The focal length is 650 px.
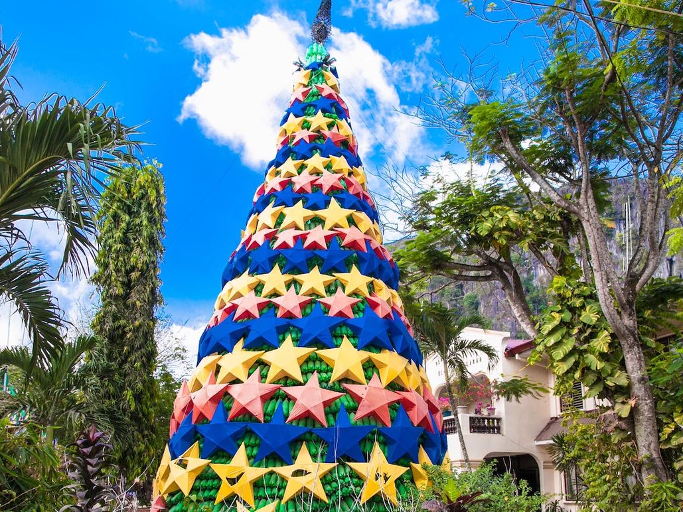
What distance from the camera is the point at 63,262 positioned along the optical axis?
6.72m

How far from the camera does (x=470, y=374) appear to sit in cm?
2017

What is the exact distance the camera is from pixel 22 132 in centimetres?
570

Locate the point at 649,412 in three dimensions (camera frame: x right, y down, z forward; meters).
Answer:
(4.46, 2.26, 9.54)

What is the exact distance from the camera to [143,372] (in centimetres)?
1501

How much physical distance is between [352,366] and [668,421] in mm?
6550

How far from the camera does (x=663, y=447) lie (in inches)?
374

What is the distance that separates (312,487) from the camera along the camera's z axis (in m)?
4.74

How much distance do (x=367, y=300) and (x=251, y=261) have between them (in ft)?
4.24

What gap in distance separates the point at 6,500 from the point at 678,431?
8.63 meters

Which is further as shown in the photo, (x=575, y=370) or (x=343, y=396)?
(x=575, y=370)

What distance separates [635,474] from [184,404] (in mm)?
6998

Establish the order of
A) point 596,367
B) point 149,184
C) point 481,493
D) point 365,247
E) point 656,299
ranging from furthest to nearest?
point 149,184, point 656,299, point 596,367, point 365,247, point 481,493

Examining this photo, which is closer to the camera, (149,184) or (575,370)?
(575,370)

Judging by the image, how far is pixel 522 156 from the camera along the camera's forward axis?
11886 mm

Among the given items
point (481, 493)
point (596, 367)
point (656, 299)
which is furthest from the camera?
point (656, 299)

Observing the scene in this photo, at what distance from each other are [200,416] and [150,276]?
35.5 feet

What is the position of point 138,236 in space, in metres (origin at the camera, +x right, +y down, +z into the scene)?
(-4.96, -0.48, 15.91)

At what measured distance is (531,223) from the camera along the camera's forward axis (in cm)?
1194

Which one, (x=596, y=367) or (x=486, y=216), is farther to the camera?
(x=486, y=216)

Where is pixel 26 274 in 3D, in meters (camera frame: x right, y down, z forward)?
(-3.19, 0.19, 6.58)

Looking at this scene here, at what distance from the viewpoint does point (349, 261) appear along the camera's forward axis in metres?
6.46

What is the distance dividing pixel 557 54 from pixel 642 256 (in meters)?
4.00
